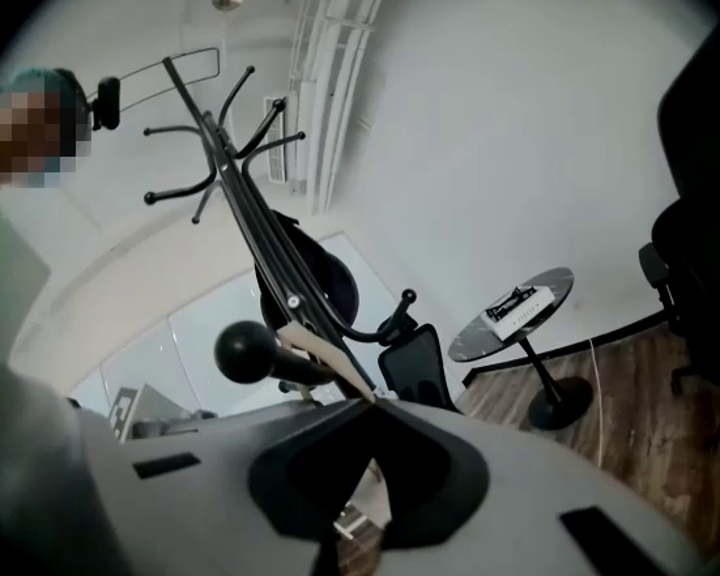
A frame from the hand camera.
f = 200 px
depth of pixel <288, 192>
2.491 m
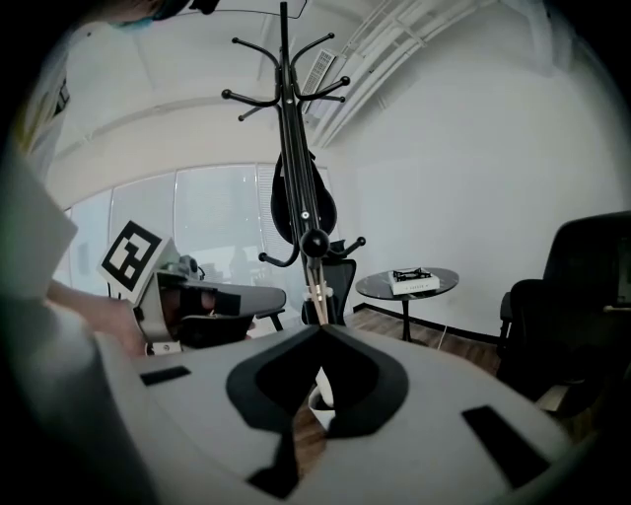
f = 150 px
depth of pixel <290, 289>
1.858 m
